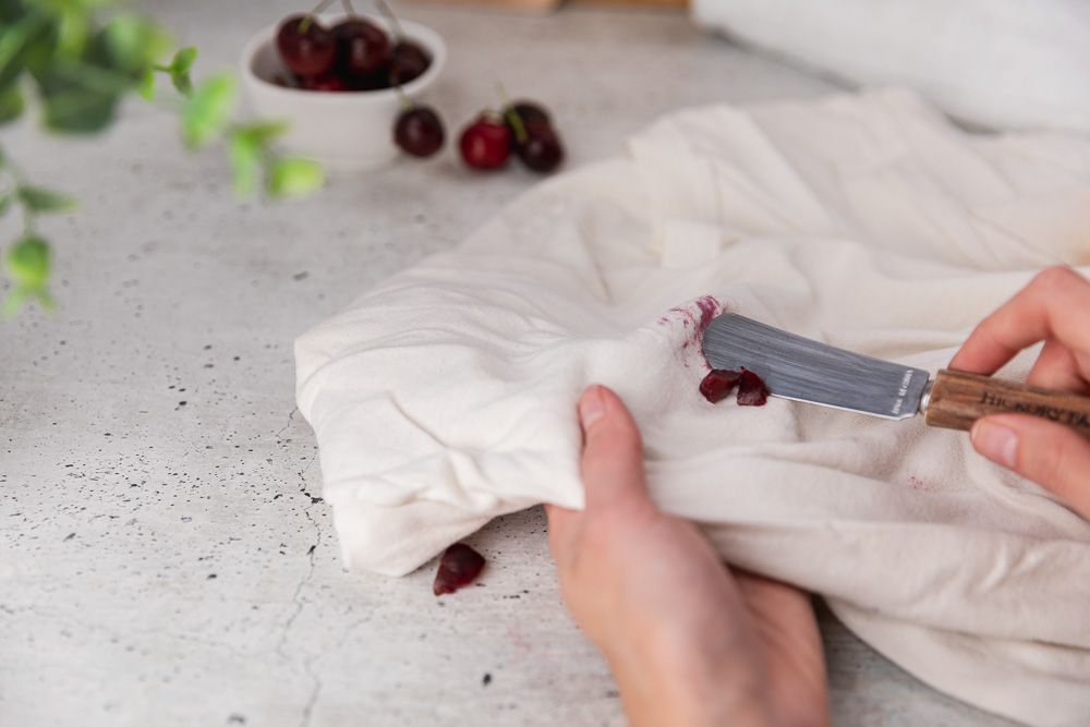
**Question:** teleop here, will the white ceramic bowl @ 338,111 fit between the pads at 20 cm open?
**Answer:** yes

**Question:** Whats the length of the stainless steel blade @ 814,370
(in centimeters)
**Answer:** about 9.1 cm

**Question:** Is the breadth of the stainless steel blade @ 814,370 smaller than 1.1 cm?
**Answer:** no

